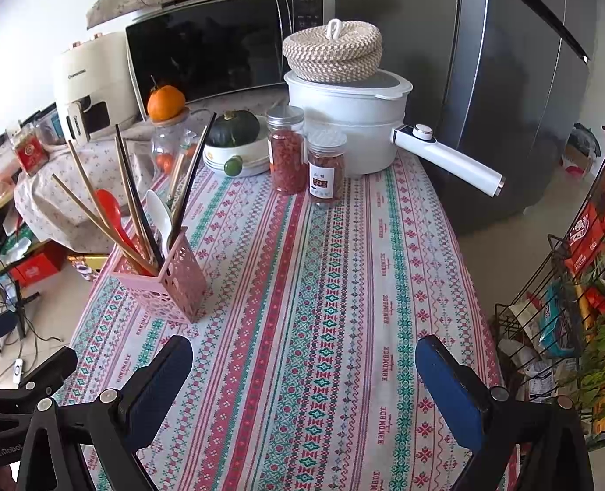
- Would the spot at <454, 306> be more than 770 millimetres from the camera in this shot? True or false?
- false
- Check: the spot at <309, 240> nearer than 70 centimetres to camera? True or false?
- true
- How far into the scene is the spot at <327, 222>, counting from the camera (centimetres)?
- 41.9 centimetres
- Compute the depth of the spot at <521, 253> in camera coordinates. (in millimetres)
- 754 millimetres
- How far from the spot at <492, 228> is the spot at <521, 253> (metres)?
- 0.155 metres
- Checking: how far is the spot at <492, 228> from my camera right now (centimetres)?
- 81.4 centimetres
